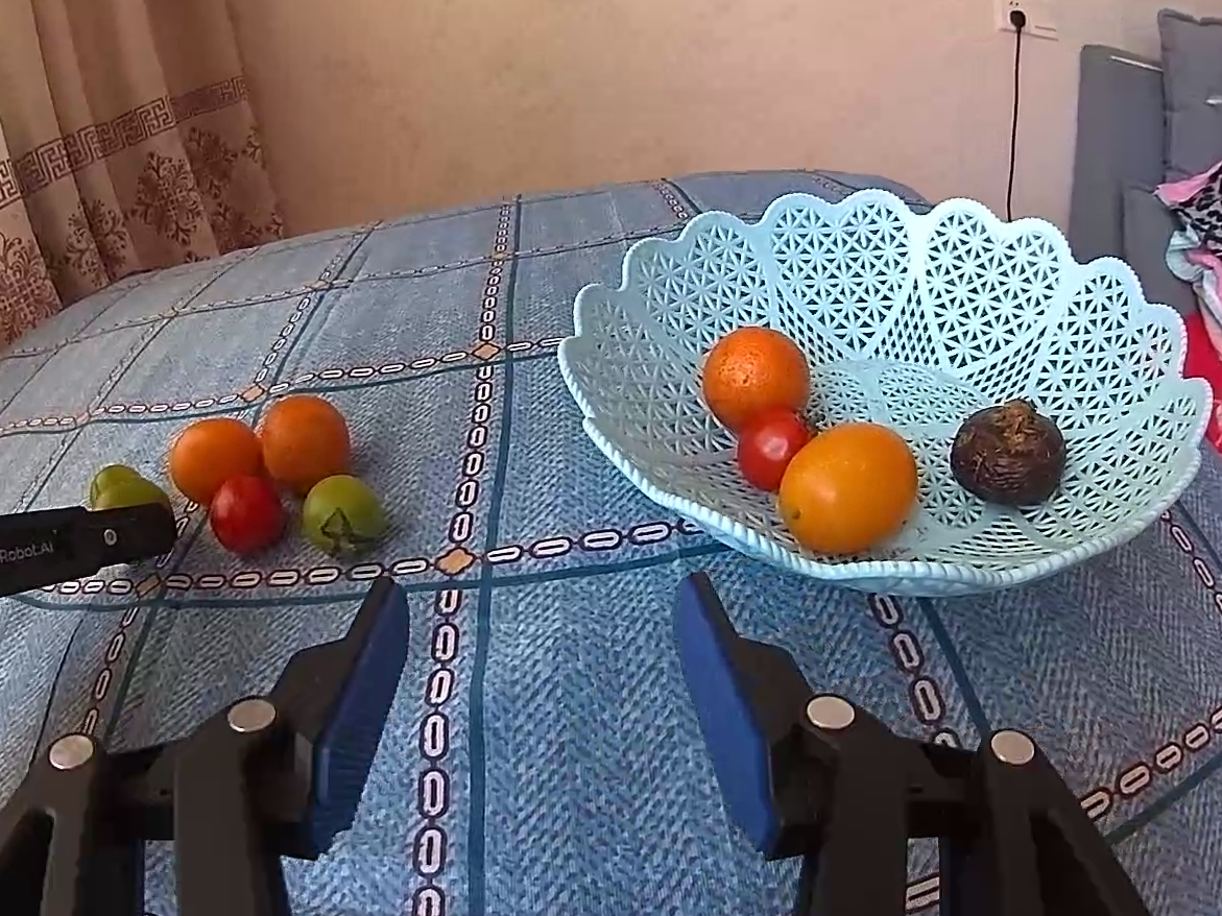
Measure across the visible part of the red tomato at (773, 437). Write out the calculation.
Real size: about 2.6 cm
Edge pixels: (746, 479), (791, 411)
Size in the image = sqrt((791 - 746)^2 + (479 - 411)^2) = 82 px
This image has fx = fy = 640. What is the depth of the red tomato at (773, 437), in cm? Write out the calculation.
Distance = focal length * real size / size in the image = 640 * 2.6 / 82 = 20.3 cm
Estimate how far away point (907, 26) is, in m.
0.90
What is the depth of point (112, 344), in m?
0.40
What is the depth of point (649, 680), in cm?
16.0
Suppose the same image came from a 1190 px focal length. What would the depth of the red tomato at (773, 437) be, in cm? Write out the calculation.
Distance = focal length * real size / size in the image = 1190 * 2.6 / 82 = 37.7 cm
